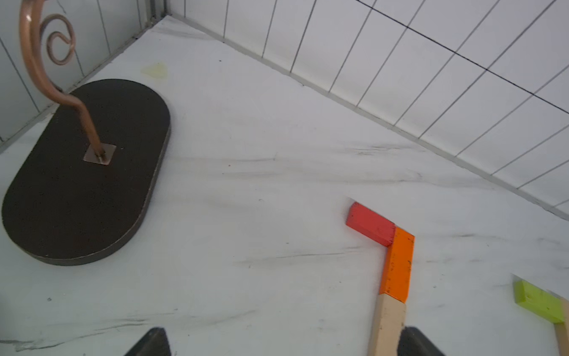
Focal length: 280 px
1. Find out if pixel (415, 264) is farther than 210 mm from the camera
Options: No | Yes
Yes
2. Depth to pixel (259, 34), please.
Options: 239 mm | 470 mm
470 mm
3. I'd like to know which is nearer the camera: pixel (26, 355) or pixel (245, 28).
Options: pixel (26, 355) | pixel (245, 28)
pixel (26, 355)
